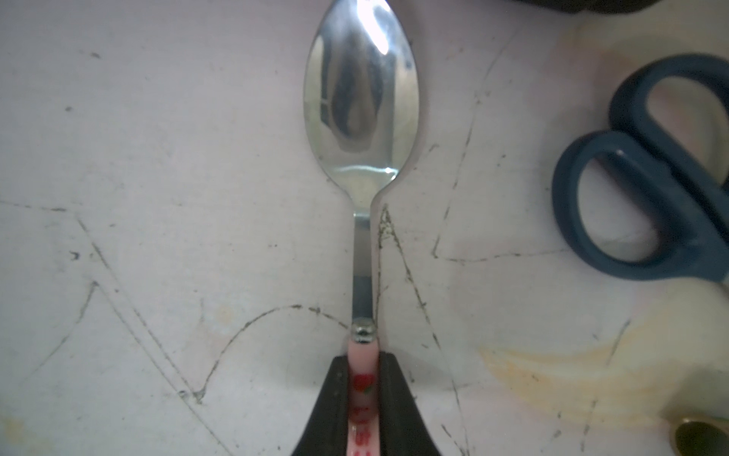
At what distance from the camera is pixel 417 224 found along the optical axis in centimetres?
9.2

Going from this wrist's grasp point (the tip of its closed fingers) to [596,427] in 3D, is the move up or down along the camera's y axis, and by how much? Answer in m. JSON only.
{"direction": "down", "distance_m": 0.027}

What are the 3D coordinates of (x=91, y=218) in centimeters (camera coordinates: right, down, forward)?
(-9.6, -0.2, 9.0)

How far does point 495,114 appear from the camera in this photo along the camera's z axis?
0.087m

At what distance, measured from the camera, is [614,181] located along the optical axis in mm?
90

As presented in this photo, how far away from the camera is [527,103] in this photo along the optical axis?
3.42 inches

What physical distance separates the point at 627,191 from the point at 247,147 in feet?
0.436

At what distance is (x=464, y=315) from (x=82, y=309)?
143mm

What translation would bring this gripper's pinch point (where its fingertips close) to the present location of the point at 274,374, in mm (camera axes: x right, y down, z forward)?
(-34, 4, 3)

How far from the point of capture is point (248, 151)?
88 millimetres

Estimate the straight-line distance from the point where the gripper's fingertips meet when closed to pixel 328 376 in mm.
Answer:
19

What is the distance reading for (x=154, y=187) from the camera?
89 millimetres

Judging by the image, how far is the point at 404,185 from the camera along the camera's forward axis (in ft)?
0.296

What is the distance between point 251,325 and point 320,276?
0.032 meters

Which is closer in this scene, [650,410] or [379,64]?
[379,64]

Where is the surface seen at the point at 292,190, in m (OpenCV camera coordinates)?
(-0.024, -0.011, 0.090)

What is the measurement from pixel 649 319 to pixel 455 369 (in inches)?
3.02

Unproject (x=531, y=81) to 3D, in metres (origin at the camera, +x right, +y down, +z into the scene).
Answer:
(0.058, -0.045, 0.086)

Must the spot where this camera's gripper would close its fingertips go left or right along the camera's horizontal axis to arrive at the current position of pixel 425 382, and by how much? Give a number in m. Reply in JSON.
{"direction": "right", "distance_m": 0.025}

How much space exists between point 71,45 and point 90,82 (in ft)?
0.038

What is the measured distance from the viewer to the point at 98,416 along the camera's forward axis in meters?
0.099

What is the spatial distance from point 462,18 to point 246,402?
15.0 centimetres

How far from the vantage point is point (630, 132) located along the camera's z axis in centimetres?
8.0
